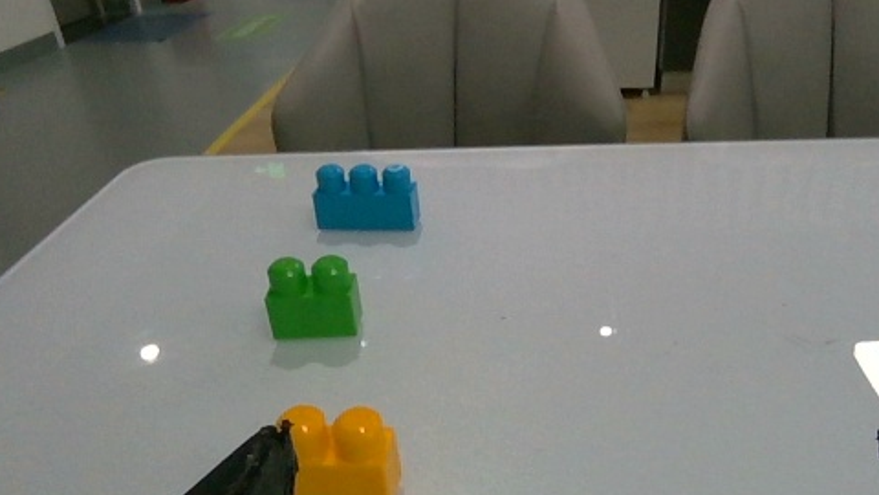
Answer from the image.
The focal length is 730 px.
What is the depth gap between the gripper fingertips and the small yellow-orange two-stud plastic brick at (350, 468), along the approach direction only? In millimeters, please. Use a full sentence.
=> Counting only the direction the gripper points, the small yellow-orange two-stud plastic brick at (350, 468) is ahead of the jaw tips by 208 millimeters.
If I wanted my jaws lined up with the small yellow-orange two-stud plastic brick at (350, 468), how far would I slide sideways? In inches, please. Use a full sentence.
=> The lateral shift required before the jaws line up with the small yellow-orange two-stud plastic brick at (350, 468) is 3.6 inches left.
